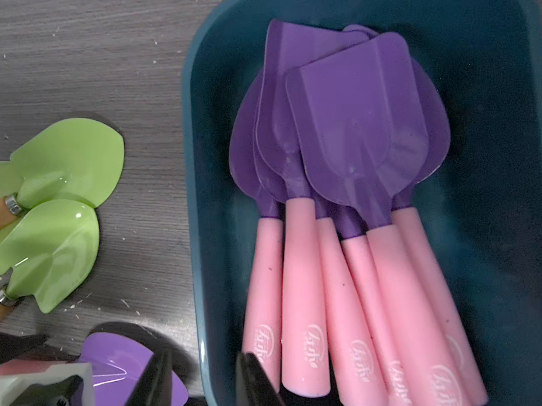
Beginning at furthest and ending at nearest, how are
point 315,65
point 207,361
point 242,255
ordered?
1. point 242,255
2. point 315,65
3. point 207,361

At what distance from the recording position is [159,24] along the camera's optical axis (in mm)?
220

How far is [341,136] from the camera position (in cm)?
19.2

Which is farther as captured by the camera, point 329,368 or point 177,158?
point 177,158

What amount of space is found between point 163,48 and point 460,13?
187mm

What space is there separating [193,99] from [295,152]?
7.0cm

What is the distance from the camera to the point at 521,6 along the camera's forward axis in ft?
0.492

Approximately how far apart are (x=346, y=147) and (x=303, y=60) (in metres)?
0.056

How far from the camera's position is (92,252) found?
218mm

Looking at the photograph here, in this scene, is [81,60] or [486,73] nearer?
[486,73]

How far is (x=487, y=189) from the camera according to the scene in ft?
0.601

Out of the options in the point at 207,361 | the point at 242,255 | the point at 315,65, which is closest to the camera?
the point at 207,361

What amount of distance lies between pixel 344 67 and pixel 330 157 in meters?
0.049

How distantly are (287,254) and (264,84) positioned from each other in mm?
96

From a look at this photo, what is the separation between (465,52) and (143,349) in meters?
0.273

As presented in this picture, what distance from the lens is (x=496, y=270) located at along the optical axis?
0.181 meters

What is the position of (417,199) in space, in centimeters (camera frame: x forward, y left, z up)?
(21.4, -9.1, 0.2)

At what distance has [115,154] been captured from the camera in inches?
8.62

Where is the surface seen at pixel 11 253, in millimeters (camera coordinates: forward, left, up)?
(213, 224, -41)

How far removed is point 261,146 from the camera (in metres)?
0.182

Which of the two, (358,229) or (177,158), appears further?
(177,158)

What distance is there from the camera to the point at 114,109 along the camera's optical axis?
0.222 meters

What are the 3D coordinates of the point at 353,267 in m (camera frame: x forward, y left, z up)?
(0.193, -0.048, -0.037)
